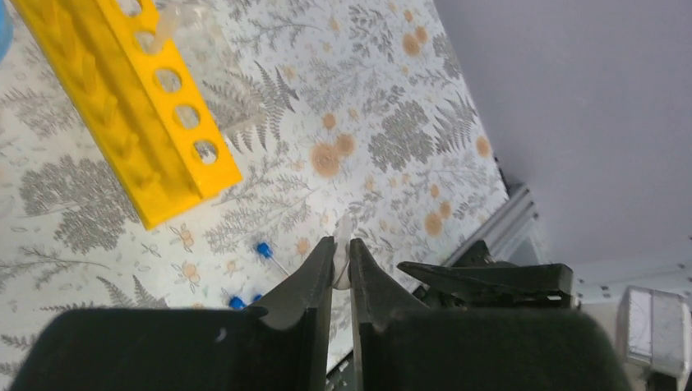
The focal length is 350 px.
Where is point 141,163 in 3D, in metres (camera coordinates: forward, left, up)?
(0.335, 0.194, 0.031)

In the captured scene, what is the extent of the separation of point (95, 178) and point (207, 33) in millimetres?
200

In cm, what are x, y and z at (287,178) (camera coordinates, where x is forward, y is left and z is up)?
(43.8, 7.3, 2.1)

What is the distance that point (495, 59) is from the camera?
68.4cm

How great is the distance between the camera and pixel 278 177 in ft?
1.41

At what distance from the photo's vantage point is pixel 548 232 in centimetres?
77.4

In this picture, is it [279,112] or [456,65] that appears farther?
[456,65]

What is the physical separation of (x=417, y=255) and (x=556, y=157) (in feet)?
1.24

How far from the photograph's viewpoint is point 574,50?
59.0 centimetres

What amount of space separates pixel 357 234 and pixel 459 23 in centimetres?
49.2

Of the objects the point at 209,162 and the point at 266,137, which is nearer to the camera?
the point at 209,162

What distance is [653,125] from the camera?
56.3cm

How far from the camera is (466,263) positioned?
1.973ft

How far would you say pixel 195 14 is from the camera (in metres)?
0.40

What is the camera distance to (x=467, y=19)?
2.249 feet

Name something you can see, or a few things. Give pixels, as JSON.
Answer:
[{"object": "clear tube", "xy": [346, 230]}]

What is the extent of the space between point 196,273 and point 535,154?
0.67 m

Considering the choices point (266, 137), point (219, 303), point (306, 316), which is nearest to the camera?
point (306, 316)
